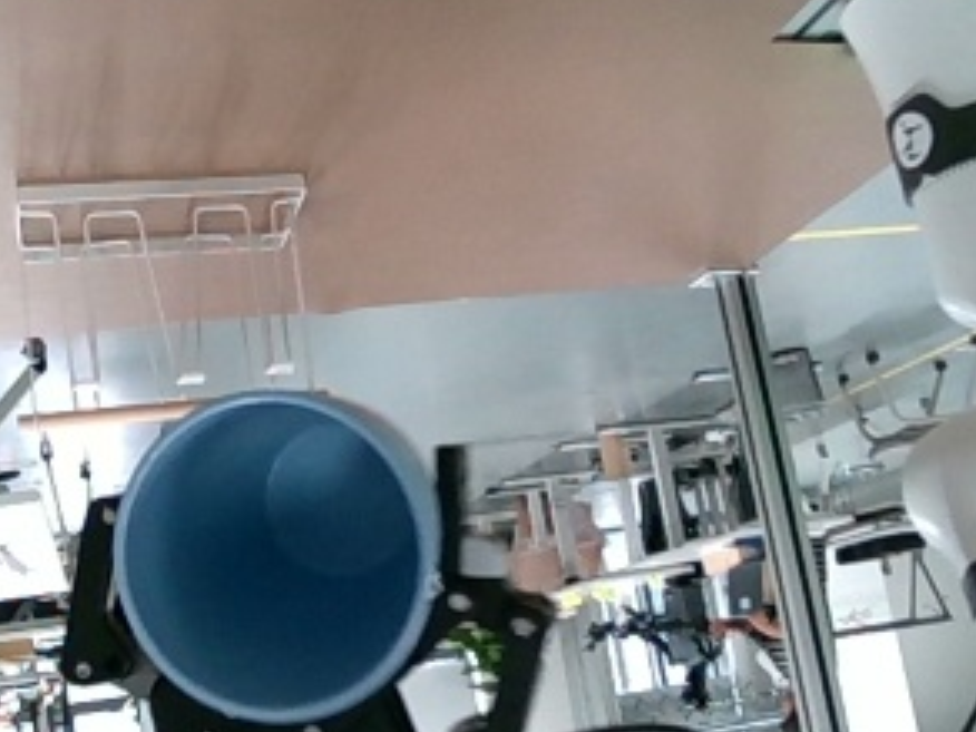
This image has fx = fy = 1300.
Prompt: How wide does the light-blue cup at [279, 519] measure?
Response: 7.7cm

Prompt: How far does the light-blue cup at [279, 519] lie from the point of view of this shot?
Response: 34.4cm

